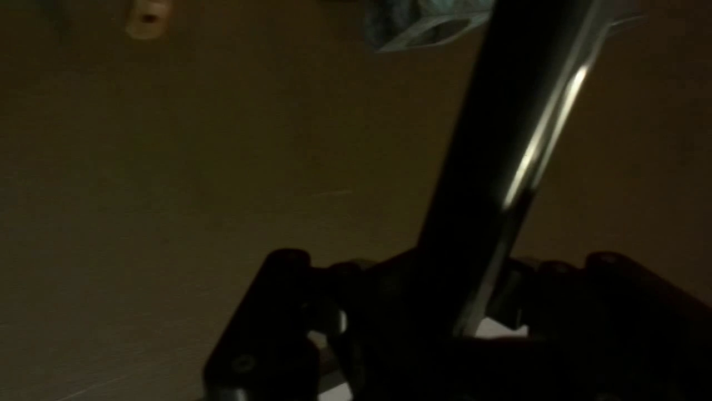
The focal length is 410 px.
### Need depth of the surface at (x=416, y=212) from the camera. Answer in a sentence.
The distance from the camera to the surface at (x=416, y=212) is 24.1 inches.

### Who's farther from the camera here, the surface at (x=217, y=165) or the surface at (x=649, y=133)? Answer in a sentence.
Of the two, the surface at (x=217, y=165) and the surface at (x=649, y=133), the farther is the surface at (x=649, y=133).

### Find the distance between the surface at (x=618, y=180) and the camera. Answer in a sentence.
Seen from the camera, the surface at (x=618, y=180) lies at a depth of 30.9 inches.

### Can you measure the surface at (x=217, y=165) to the surface at (x=618, y=180)? Answer in a sentence.
Measured point to point, the surface at (x=217, y=165) and the surface at (x=618, y=180) are 28.8 inches apart.

### Depth estimate for the surface at (x=287, y=208), please. Answer in a sentence.
The surface at (x=287, y=208) lies at roughly 21.0 inches from the camera.

### Compute the depth of the surface at (x=639, y=255) in camera coordinates. Tell me briefly.
The depth at the surface at (x=639, y=255) is 32.4 inches.

